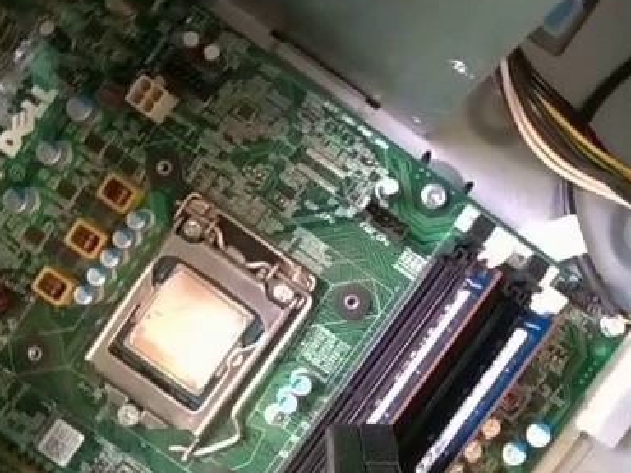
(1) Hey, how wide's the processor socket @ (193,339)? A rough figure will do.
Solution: about 2 inches
